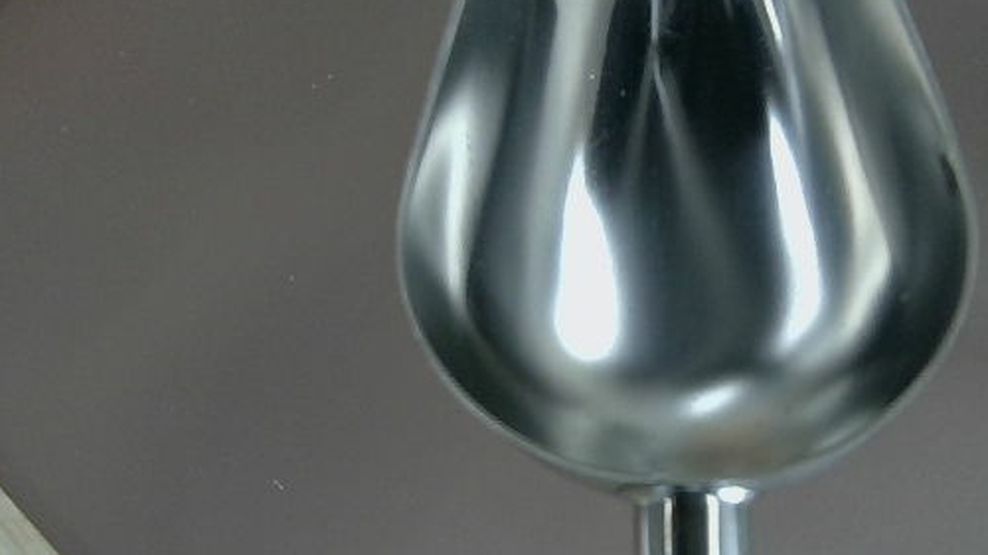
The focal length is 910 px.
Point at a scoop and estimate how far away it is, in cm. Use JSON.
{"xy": [684, 237], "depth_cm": 13.1}
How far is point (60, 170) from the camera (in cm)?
41.6
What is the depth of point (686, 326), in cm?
13.0
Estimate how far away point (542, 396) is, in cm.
13.2
